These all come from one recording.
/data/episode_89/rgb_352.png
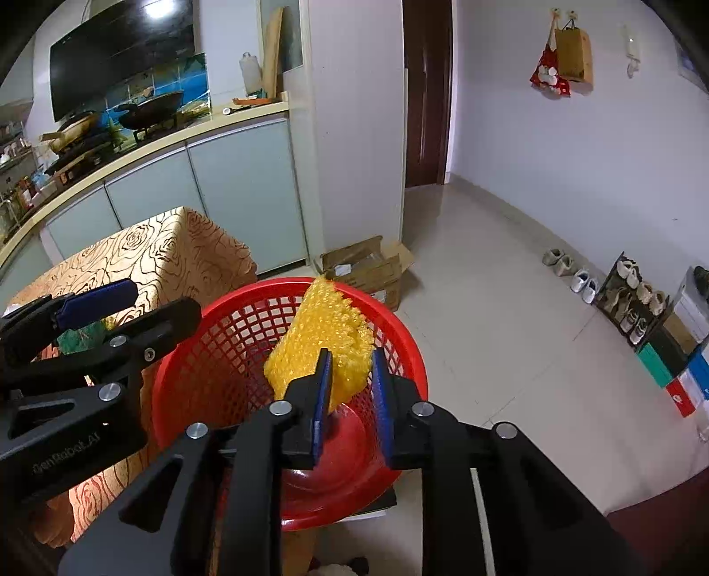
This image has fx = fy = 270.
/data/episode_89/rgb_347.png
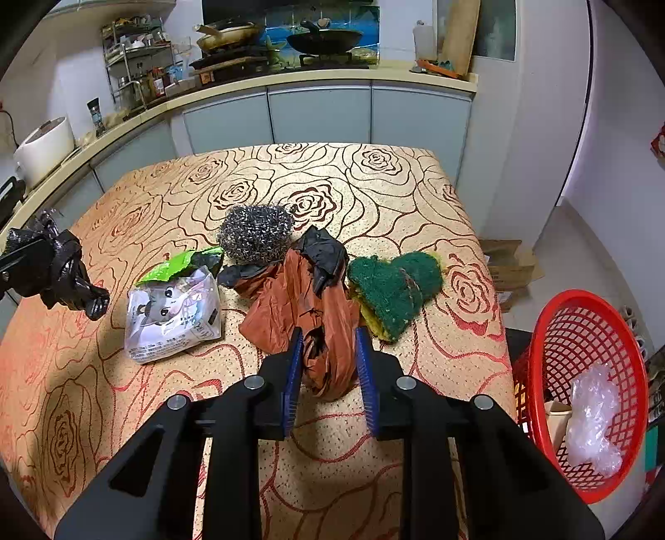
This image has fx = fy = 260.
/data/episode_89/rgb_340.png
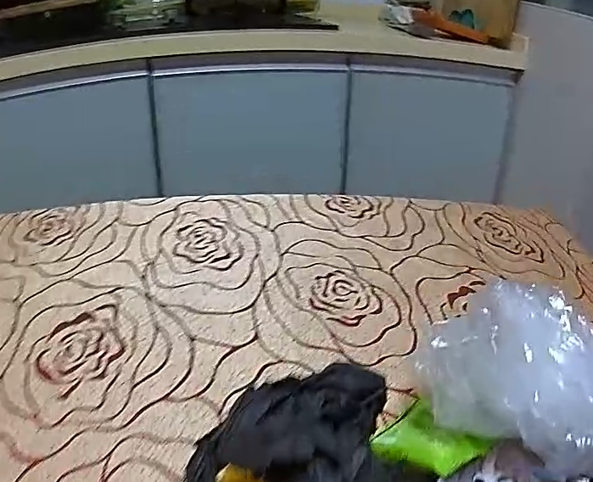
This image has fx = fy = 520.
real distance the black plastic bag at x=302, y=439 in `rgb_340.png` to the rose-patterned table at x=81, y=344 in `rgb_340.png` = 19.5 cm
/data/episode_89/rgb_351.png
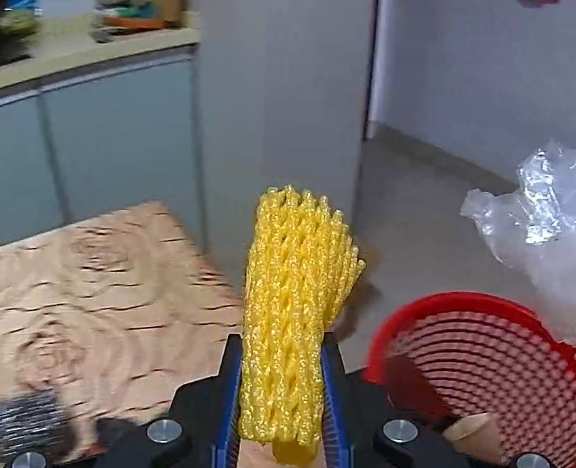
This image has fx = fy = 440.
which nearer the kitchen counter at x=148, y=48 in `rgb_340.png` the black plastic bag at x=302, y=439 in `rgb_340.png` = the black plastic bag
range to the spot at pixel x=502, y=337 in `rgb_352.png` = 96.6 cm
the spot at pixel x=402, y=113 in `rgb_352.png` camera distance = 73.1 cm
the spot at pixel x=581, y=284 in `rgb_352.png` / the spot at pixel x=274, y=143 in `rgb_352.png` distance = 158.6 cm
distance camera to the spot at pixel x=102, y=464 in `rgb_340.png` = 21.2 cm
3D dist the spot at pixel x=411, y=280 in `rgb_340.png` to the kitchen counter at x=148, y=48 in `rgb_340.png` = 69.9 cm
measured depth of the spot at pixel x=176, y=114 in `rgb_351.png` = 103.7 cm
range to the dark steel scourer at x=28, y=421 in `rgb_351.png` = 20.5 cm
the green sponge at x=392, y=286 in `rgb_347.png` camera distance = 14.2 cm
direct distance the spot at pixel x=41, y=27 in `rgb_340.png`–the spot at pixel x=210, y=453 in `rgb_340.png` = 107.3 cm
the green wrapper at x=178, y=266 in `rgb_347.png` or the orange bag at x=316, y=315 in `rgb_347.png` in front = the orange bag
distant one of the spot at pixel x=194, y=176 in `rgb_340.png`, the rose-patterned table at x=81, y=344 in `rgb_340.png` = the spot at pixel x=194, y=176 in `rgb_340.png`
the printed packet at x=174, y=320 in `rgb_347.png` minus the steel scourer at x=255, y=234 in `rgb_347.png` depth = -3.7 cm
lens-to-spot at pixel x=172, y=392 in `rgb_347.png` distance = 12.7 cm
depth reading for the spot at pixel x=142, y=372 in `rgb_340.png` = 26.7 cm
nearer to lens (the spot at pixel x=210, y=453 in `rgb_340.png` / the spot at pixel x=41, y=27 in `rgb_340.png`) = the spot at pixel x=210, y=453 in `rgb_340.png`
